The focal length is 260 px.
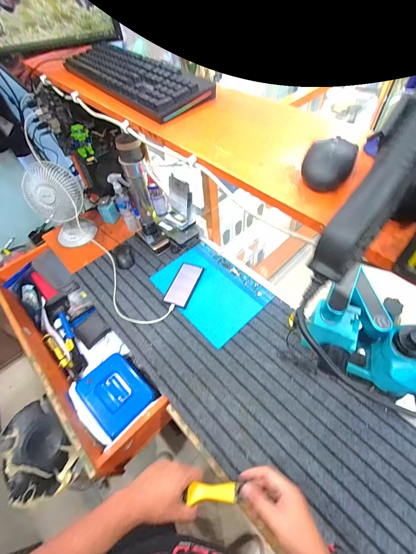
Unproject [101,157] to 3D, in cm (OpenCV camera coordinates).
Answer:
(-40.4, -45.1, 99.3)

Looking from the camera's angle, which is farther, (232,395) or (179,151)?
(232,395)

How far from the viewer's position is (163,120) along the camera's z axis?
0.464 m

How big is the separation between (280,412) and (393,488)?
25.6 cm

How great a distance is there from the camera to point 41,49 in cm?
71.3

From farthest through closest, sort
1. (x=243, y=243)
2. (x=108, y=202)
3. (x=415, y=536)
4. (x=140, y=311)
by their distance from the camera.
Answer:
(x=243, y=243), (x=108, y=202), (x=140, y=311), (x=415, y=536)

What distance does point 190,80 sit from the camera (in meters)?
0.484

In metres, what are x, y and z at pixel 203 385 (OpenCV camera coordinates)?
(-0.012, 0.288, 0.700)

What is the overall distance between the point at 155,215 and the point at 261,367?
70.3cm

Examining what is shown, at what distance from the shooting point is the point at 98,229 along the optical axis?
1.107 m

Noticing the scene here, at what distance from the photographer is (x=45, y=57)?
71.0 cm

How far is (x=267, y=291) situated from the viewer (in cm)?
85.3

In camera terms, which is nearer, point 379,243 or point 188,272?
point 379,243

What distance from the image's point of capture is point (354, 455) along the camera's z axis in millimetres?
587

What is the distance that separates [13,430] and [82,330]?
43.6 cm

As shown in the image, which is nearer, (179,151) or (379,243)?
(379,243)

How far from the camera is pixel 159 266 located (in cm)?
95.4

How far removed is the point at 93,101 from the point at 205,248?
54.9 cm

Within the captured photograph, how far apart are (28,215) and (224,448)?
1627mm

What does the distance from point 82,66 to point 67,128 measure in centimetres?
34.4

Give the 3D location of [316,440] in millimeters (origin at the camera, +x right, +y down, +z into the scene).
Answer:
(250, 379, 608)

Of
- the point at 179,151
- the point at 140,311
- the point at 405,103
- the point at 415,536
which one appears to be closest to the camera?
the point at 405,103

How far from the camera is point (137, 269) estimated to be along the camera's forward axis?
3.107 ft
